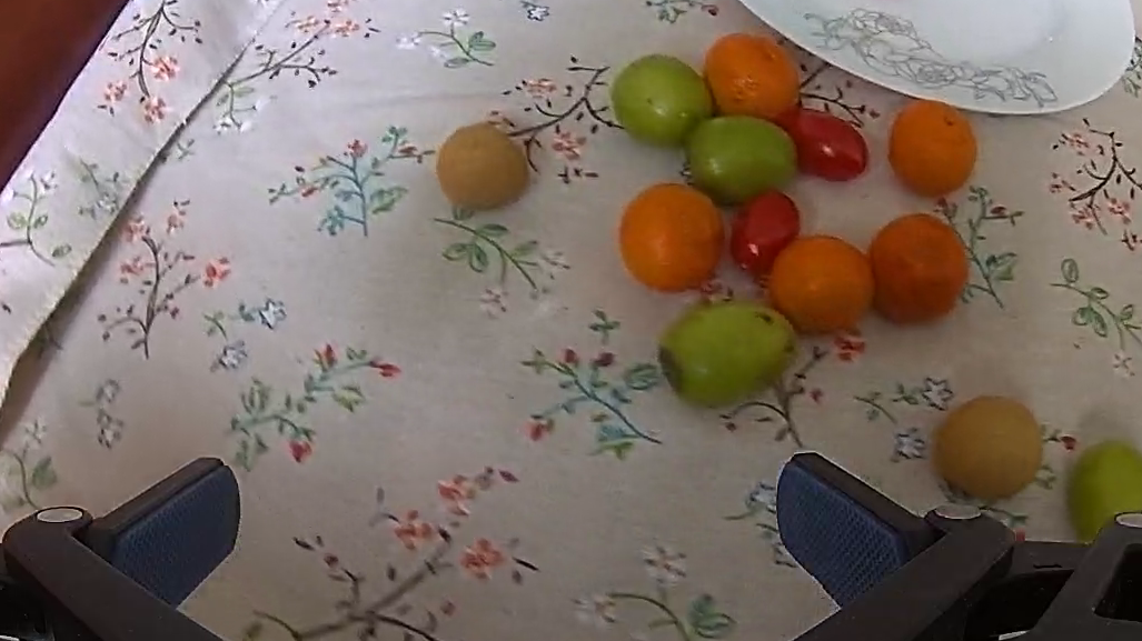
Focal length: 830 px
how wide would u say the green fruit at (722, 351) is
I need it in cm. Best guess: 3.6 cm.
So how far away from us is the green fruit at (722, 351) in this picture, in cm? Around 21.1 cm.
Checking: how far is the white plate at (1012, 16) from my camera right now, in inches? Roughly 11.7 in from the viewpoint.
